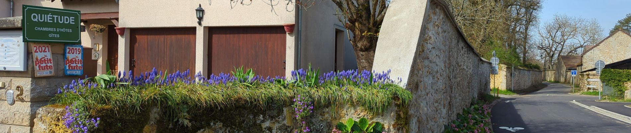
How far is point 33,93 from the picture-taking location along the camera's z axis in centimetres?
389

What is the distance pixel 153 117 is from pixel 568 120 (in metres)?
12.4

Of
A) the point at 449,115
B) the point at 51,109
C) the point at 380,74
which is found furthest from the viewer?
the point at 449,115

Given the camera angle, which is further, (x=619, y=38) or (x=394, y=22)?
(x=619, y=38)

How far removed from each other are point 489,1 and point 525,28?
25.0 metres

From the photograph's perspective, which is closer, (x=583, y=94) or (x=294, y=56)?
(x=294, y=56)

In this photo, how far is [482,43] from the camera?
2886cm

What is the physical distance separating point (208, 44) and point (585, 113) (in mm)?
12726

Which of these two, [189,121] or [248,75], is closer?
[189,121]

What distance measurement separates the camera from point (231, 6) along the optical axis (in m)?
10.1

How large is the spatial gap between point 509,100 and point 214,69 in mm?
15612

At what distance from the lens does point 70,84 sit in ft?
12.5

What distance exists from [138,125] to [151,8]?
783cm

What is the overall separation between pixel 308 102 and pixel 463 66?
7027 mm

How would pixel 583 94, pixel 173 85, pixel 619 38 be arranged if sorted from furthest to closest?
pixel 619 38 → pixel 583 94 → pixel 173 85

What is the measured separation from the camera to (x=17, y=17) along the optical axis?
403 centimetres

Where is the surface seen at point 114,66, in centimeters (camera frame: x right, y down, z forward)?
(-578, -1, 1308)

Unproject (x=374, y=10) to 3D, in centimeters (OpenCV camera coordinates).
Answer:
(107, -101, 820)

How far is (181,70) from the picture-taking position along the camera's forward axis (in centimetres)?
1101

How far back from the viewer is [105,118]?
358 centimetres

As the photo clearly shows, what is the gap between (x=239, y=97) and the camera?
4379 millimetres

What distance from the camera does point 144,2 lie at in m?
11.0

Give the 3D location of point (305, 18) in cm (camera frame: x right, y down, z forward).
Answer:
(-22, -107, 1017)
